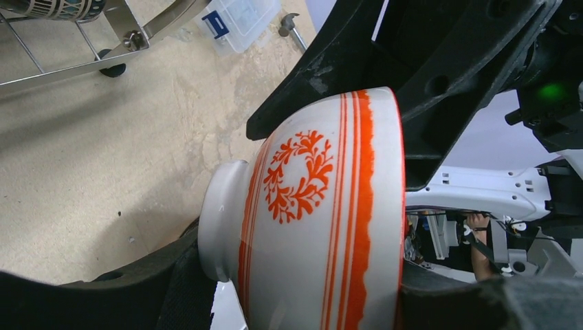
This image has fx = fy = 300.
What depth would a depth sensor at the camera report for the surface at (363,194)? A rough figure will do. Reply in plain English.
The camera is separated from the surface at (363,194) by 7 centimetres.

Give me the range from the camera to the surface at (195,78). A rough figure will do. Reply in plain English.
Looking through the camera, the surface at (195,78) is about 34 centimetres away.

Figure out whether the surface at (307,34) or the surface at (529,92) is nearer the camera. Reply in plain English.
Checking the surface at (529,92) against the surface at (307,34), the one with less depth is the surface at (529,92).

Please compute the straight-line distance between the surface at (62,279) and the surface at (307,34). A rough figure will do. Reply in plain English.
In the real scene, the surface at (62,279) and the surface at (307,34) are separated by 54 centimetres, point to point.

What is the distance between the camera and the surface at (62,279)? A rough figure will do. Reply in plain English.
Measured from the camera, the surface at (62,279) is 22 centimetres away.

